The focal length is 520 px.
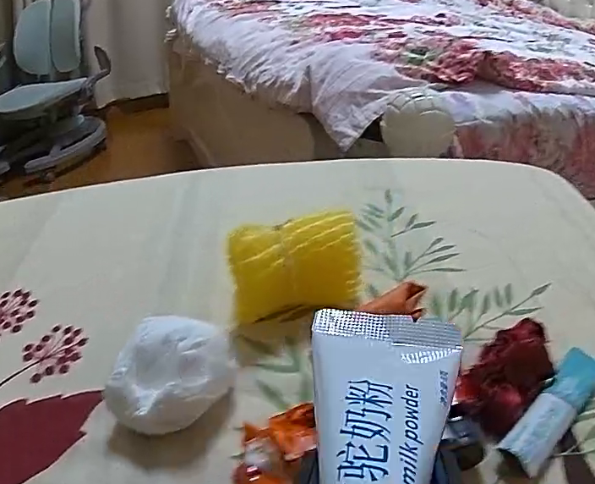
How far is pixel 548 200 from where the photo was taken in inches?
15.47

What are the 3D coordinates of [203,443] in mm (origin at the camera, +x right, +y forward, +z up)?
(-41, 202, -81)

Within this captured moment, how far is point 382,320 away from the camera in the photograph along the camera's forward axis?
5.69 inches

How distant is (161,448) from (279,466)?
6.7 cm

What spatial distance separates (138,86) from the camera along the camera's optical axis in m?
2.76

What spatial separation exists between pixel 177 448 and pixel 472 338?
0.15 metres

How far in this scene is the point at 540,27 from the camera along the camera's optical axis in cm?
151.5

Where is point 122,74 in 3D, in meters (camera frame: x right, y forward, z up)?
(-0.978, 2.691, 0.948)

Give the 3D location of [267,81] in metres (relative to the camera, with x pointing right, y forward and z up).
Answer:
(-0.058, 0.890, 0.283)

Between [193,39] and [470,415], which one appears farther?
[193,39]

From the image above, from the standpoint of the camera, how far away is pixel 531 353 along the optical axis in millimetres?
212

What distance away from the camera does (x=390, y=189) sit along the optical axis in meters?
0.40

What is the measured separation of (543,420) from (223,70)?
1.12m

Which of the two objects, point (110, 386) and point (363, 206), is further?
point (363, 206)

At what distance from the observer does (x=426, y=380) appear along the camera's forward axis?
120 mm

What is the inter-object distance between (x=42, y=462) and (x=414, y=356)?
0.17 m

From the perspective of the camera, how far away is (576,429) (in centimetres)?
19.8

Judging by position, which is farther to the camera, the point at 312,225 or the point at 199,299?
the point at 199,299

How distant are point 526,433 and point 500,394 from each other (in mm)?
21

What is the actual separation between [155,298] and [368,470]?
0.724 ft

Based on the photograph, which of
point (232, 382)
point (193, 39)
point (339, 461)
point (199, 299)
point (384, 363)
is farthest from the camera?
point (193, 39)

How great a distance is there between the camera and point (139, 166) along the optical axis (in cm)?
214.8

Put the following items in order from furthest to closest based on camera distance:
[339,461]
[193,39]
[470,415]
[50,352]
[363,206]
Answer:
1. [193,39]
2. [363,206]
3. [50,352]
4. [470,415]
5. [339,461]
